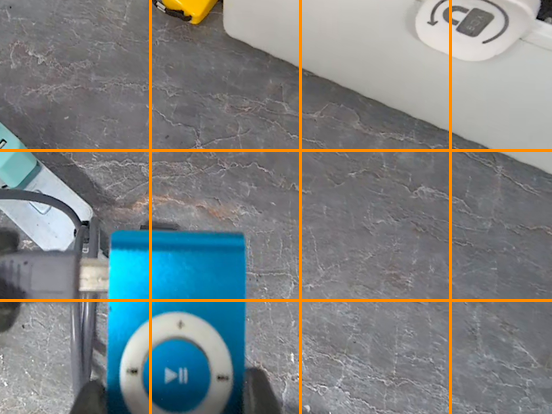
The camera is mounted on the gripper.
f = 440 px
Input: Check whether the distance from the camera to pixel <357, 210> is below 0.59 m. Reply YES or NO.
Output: YES
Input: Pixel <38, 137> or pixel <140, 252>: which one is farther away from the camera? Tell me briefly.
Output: Ranking pixel <38, 137> and pixel <140, 252> by depth, the farther comes out as pixel <38, 137>.
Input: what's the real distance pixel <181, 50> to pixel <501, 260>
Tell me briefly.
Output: The distance from pixel <181, 50> to pixel <501, 260> is 0.29 m.
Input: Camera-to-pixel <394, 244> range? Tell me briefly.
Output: The distance between the lens and pixel <394, 244> is 0.36 m.
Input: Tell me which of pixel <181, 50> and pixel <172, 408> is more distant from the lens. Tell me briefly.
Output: Of pixel <181, 50> and pixel <172, 408>, the more remote from the camera is pixel <181, 50>.
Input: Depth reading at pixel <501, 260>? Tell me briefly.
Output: From the lens, pixel <501, 260> is about 0.38 m away.
